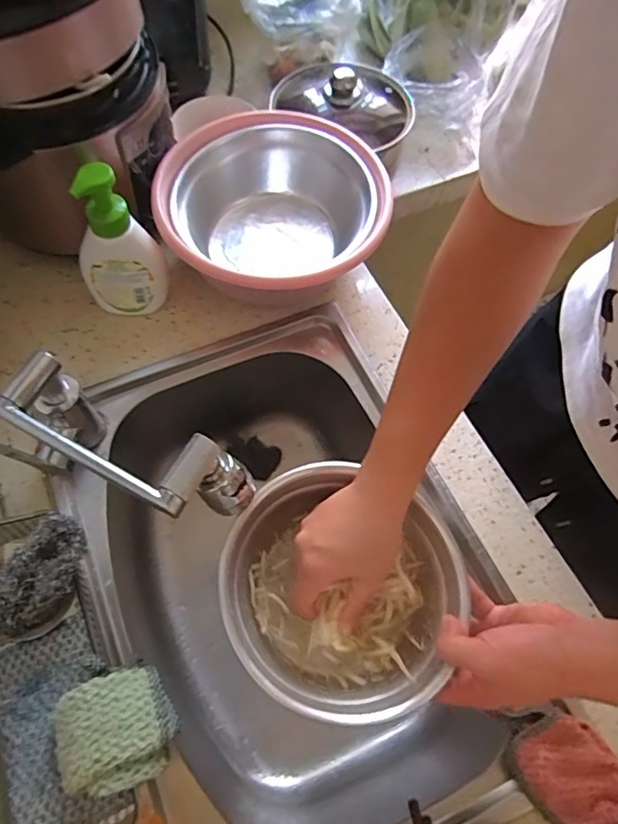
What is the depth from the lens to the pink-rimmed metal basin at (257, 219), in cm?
67.2
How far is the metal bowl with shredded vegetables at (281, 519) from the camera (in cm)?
47.6
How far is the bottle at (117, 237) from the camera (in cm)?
60.5
